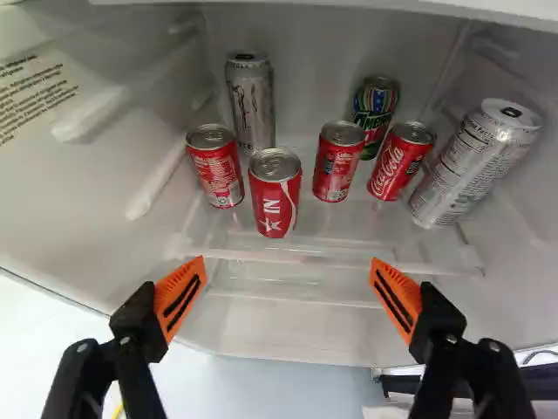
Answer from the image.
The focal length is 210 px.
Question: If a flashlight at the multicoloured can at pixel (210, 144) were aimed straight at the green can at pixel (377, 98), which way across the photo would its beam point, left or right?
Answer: Right

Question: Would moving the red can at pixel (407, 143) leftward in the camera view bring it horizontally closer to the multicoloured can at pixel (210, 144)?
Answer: Yes

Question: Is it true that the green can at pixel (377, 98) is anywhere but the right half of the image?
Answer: No

